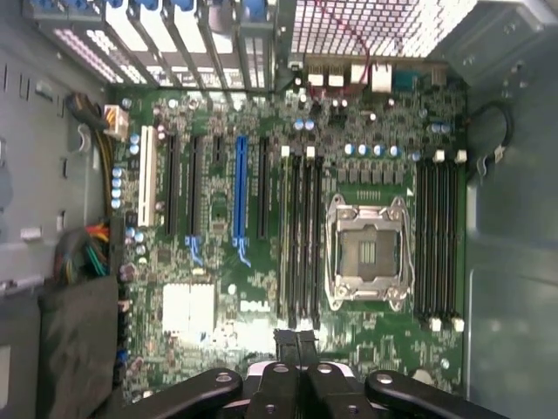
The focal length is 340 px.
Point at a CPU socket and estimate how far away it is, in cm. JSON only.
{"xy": [367, 240], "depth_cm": 31.2}
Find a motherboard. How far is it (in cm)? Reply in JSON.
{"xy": [289, 209], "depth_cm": 31.3}
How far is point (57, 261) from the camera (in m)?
0.24
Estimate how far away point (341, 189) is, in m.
0.32
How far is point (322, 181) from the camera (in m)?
0.32
